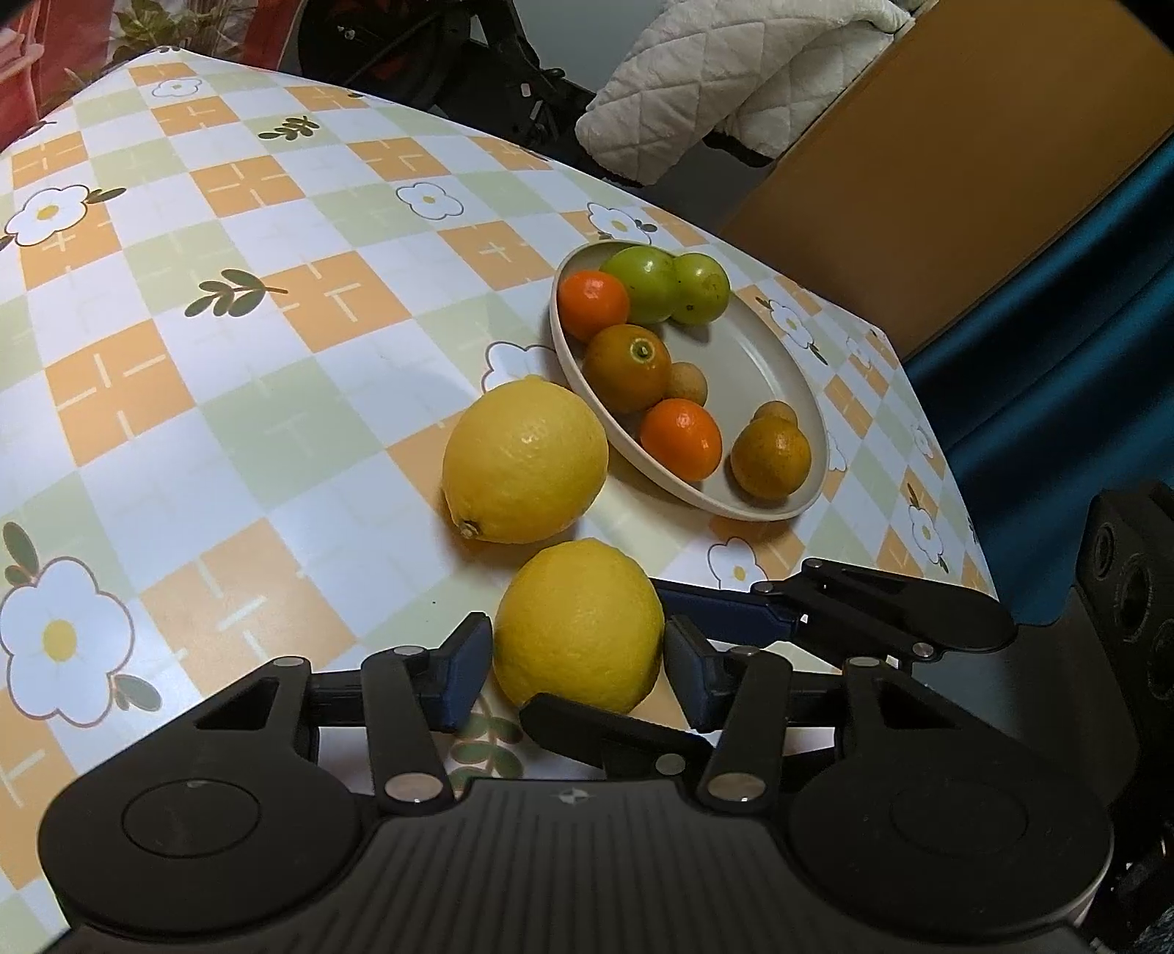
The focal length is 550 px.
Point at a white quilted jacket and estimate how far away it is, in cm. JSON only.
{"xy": [752, 71], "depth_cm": 55.6}
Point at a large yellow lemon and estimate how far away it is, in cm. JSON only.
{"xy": [527, 452], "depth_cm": 17.7}
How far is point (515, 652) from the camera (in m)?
0.16
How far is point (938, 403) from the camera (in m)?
0.63
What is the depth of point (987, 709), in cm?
11.2
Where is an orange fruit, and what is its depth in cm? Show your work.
Location: (679, 432)
Opposite edges: (651, 410), (717, 465)
Size in the image = sqrt((717 - 651)**2 + (465 - 410)**2) = 86 px
Physical size ~ 4.1 cm
Depth = focal length * physical size / size in the image = 550 * 4.1 / 86 = 26.2 cm
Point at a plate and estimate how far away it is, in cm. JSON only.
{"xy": [739, 352], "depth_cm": 35.9}
